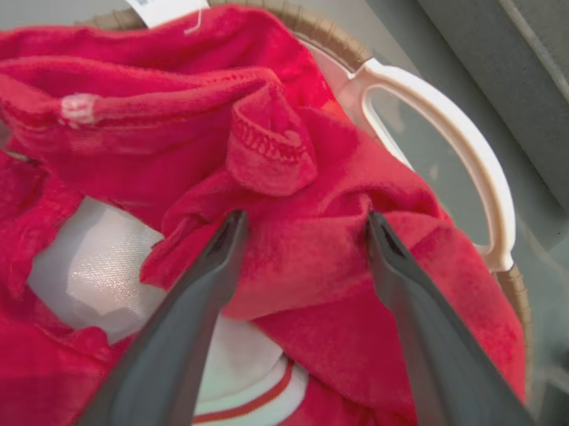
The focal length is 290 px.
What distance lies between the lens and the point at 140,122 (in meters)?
0.092

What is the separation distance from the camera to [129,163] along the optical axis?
0.106m

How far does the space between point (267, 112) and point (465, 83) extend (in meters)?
0.338

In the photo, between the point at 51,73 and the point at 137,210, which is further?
the point at 137,210

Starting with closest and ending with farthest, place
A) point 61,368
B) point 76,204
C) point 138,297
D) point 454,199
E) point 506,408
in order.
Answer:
point 506,408 < point 61,368 < point 76,204 < point 138,297 < point 454,199

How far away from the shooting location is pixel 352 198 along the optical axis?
0.335 feet

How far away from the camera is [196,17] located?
0.329 feet

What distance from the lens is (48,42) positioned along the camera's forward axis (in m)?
0.088

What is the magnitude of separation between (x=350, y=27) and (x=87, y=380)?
38.0 centimetres

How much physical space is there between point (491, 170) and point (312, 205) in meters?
0.075

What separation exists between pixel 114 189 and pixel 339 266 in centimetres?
9.0

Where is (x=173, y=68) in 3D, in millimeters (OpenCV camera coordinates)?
(-41, -54, 106)

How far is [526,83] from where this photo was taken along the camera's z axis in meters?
0.243

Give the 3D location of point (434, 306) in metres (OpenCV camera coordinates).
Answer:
(0.035, 0.022, 0.066)

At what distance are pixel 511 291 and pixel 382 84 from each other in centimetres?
11.2

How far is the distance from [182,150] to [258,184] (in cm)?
3.2

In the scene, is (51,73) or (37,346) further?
(37,346)

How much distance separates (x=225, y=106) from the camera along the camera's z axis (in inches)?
3.76

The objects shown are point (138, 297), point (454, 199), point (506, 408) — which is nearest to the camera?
point (506, 408)

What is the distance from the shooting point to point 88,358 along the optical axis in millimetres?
116

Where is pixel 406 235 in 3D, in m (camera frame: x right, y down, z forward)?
(0.043, 0.008, 0.099)

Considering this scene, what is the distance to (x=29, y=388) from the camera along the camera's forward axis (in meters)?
0.103
